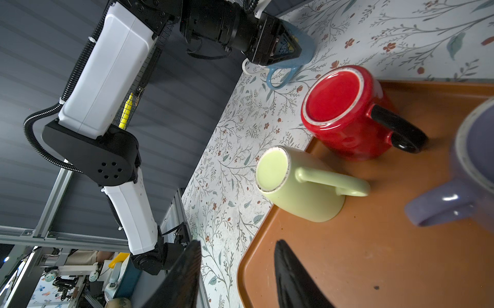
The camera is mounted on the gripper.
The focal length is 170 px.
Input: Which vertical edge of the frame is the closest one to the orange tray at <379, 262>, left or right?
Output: right
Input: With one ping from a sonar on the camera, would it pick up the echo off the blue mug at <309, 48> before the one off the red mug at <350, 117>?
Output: no
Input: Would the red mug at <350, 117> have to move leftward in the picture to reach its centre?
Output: yes
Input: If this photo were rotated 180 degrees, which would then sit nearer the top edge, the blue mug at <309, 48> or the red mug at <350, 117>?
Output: the red mug
